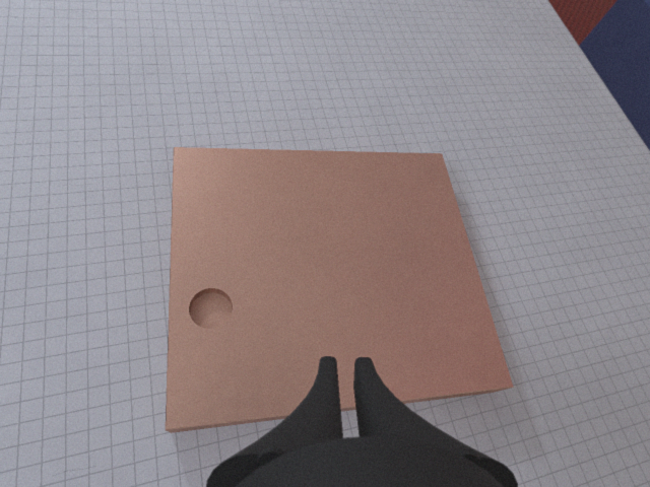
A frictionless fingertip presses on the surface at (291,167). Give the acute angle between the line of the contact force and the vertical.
0 deg

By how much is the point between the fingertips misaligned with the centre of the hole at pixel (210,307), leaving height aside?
7 cm

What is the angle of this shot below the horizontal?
61 deg

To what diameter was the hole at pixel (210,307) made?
2 cm

